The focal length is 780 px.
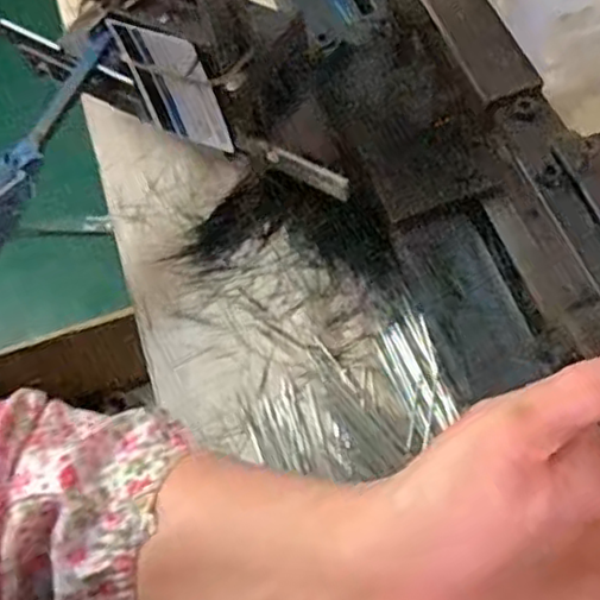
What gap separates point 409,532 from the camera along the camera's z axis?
0.845 feet

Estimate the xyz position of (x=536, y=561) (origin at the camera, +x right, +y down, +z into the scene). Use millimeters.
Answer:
(76, 83, 268)

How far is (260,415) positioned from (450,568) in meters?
0.217

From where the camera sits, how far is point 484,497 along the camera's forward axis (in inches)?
9.90

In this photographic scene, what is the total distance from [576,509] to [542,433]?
36 mm

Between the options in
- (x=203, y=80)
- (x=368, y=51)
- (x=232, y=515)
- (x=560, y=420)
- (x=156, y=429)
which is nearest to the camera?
(x=560, y=420)

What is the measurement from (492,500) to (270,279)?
262 millimetres

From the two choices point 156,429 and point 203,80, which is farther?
point 203,80

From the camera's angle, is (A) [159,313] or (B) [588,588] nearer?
(B) [588,588]

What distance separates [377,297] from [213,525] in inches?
8.58

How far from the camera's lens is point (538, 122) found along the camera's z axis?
33.9 cm

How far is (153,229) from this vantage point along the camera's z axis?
0.511 meters

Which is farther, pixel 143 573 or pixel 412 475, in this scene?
pixel 143 573

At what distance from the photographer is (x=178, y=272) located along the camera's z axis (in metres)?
0.499

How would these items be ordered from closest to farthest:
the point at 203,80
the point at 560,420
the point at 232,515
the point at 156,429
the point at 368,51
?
the point at 560,420, the point at 232,515, the point at 156,429, the point at 203,80, the point at 368,51

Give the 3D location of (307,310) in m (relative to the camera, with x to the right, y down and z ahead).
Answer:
(0.004, 0.005, 0.480)

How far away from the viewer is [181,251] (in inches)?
19.89

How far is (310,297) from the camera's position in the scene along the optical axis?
482 millimetres

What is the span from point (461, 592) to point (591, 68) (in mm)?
378

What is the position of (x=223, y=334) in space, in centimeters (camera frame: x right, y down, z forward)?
(-4.6, 1.9, 48.0)

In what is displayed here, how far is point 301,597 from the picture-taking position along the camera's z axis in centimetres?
27.3

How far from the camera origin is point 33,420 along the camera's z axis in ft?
1.097

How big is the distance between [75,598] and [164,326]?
0.661 ft
